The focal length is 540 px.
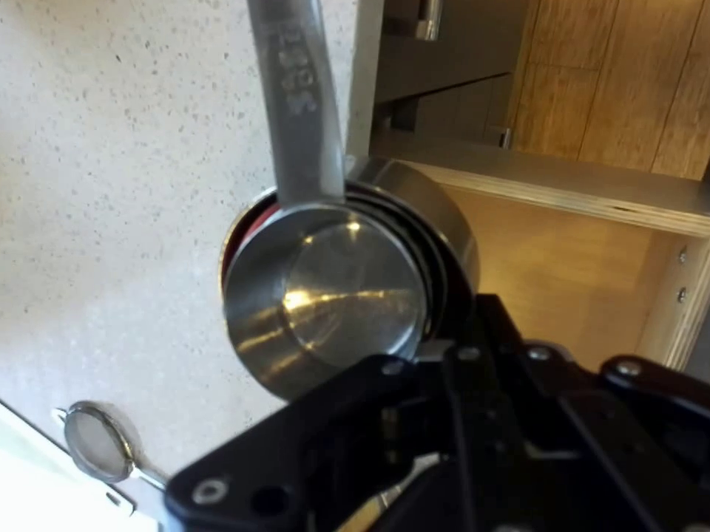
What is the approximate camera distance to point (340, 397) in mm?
108

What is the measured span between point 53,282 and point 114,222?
90mm

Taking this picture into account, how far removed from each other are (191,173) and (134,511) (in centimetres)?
31.8

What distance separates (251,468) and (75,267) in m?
0.36

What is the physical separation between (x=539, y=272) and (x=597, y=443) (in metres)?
0.35

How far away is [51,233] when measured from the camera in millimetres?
395

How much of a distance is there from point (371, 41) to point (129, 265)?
0.22 m

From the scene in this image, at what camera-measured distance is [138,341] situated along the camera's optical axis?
39.8cm

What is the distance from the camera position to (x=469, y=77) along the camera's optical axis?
0.62 metres

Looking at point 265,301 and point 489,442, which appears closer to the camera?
point 489,442

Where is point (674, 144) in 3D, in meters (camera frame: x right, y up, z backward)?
(0.597, 0.227, -0.998)

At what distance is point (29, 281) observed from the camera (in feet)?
1.39

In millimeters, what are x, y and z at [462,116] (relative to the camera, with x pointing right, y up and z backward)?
(129, 180, -649)

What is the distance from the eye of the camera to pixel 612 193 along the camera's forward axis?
0.32m

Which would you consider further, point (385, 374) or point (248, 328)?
point (248, 328)

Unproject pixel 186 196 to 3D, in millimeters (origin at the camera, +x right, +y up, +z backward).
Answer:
(-103, 42, -335)

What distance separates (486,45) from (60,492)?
2.219 feet

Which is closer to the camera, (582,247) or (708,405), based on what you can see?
(708,405)

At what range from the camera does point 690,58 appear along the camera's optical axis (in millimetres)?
951

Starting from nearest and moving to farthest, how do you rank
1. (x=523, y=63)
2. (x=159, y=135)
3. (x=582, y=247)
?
(x=159, y=135)
(x=582, y=247)
(x=523, y=63)

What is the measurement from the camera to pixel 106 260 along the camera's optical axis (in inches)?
15.05

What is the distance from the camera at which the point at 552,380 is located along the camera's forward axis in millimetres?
114

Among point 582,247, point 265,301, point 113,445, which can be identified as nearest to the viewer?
point 265,301
